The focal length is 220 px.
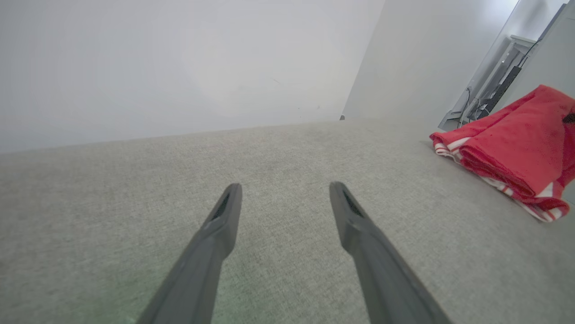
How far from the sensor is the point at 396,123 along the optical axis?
15.82 inches

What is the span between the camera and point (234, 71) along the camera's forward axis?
0.418m

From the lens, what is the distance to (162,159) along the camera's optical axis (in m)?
0.199

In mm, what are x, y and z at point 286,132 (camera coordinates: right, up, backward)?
(2, 29, -288)

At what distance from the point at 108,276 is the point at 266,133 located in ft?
0.655

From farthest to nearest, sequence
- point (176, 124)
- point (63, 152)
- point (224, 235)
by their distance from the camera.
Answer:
1. point (176, 124)
2. point (63, 152)
3. point (224, 235)

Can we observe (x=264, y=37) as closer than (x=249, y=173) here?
No

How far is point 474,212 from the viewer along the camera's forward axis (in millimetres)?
218

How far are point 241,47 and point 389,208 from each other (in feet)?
1.181

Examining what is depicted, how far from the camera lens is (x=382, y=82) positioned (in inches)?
29.06

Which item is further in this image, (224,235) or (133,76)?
(133,76)

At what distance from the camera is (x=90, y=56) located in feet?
0.955

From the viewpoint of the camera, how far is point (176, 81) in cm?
37.2

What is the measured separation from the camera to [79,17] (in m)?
0.264

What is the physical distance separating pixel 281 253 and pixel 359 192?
0.334ft

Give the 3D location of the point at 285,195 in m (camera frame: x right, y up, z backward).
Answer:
(0.000, -0.035, -0.186)

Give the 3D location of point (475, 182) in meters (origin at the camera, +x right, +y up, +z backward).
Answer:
(0.241, -0.036, -0.273)

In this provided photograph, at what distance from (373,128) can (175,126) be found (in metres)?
0.350

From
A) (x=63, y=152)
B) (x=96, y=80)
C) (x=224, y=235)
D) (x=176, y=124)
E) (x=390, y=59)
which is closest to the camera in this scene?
(x=224, y=235)

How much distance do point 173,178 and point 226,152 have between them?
5.8 centimetres

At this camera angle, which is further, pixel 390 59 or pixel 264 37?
pixel 390 59

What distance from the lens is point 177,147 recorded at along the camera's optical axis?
0.219m

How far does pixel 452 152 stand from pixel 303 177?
0.254 metres
